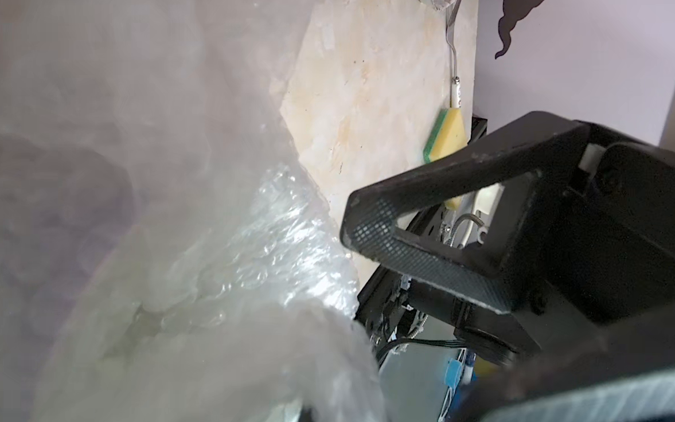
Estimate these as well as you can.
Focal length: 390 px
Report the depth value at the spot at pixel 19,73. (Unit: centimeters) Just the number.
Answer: 11.8
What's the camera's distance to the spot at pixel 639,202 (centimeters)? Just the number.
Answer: 11.2
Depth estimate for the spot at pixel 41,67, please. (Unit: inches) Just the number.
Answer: 4.8
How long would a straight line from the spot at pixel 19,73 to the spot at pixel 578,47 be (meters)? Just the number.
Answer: 0.604
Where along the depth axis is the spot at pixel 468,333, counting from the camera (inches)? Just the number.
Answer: 15.6
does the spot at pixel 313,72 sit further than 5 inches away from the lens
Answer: Yes
